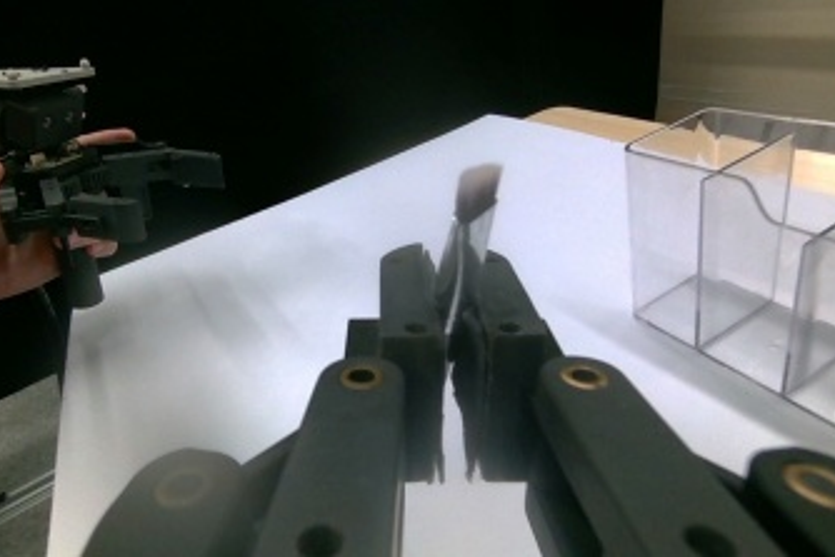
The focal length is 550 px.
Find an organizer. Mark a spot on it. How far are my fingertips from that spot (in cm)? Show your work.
Where the fingertips would meet: at (434, 287), depth ~ 11.2 cm
Organizer: at (756, 218), depth ~ 20.7 cm
Ahead = object depth - fingertip depth = 20.7 - 11.2 = 9.5 cm
Right of the fingertips ~ 13.1 cm
Down from the fingertips ~ -2.1 cm
Total distance = sqrt(ahead**2 + right**2 + down**2) = sqrt(9.5**2 + 13.1**2 + (-2.1)**2) = 16.3 cm
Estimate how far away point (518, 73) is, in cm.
114.0
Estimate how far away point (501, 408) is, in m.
0.078
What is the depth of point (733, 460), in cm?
21.7
